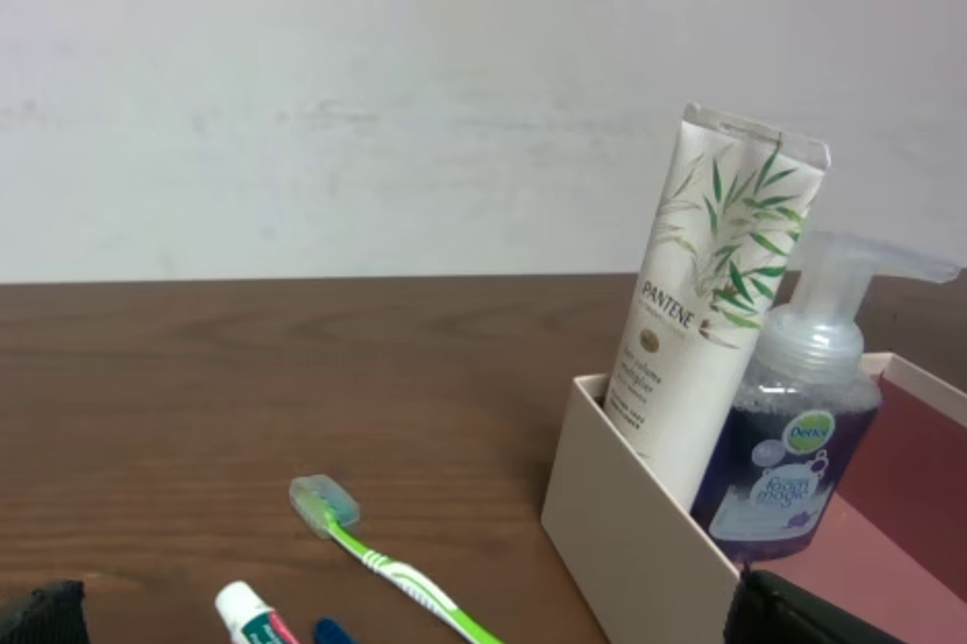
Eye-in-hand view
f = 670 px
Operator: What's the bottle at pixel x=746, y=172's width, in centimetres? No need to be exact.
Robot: 5
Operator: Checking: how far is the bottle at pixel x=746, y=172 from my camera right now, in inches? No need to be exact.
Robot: 9
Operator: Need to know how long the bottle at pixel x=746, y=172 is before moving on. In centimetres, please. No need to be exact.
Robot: 13
